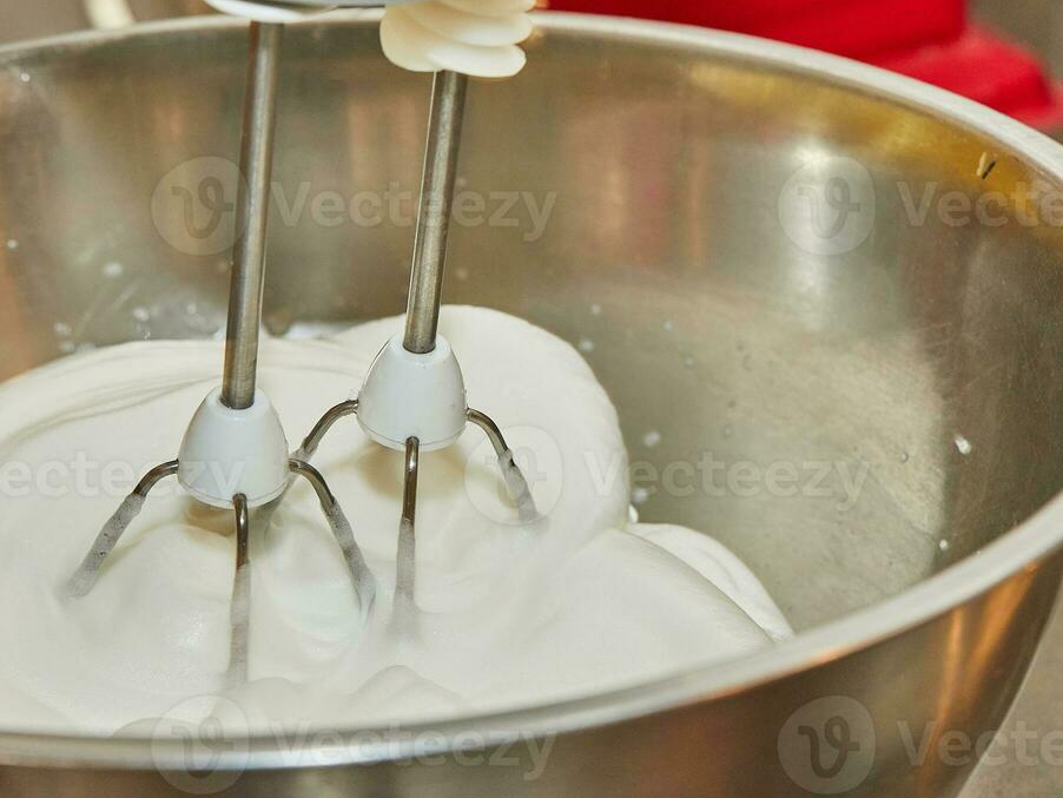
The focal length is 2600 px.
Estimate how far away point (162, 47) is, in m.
0.617
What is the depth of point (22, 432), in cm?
57.8
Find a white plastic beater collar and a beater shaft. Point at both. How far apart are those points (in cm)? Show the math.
White plastic beater collar: pixel (233, 454), depth ≈ 49.2 cm
Beater shaft: pixel (252, 218), depth ≈ 46.4 cm
Offset across the image ≈ 4.2 cm
Depth offset = 49.2 − 46.4 = 2.8 cm
Straight-line distance = √(offset across the image² + depth offset²) = √(4.2² + 2.8²) = 5.0 cm
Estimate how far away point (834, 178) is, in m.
0.574
